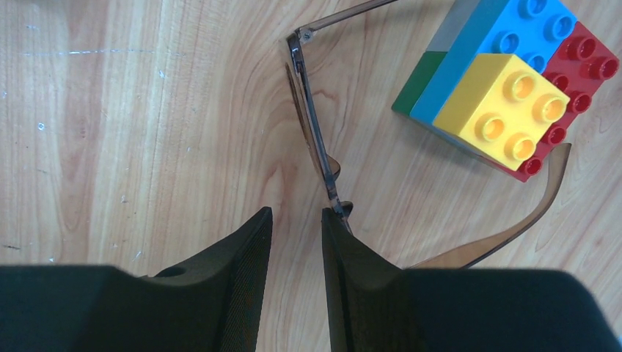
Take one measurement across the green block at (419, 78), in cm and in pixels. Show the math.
Real span: about 3.2 cm
Opposite edges: (399, 112), (436, 51)
Span in pixels = sqrt((436 - 399)^2 + (112 - 51)^2) = 71 px
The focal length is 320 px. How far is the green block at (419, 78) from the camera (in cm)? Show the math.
Depth = focal length * real span / span in pixels = 320 * 3.2 / 71 = 14.4 cm
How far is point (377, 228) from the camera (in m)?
0.191
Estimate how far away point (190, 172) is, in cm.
15.6
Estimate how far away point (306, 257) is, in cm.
18.8
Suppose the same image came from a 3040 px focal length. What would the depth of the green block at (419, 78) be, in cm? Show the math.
Depth = focal length * real span / span in pixels = 3040 * 3.2 / 71 = 137.0 cm
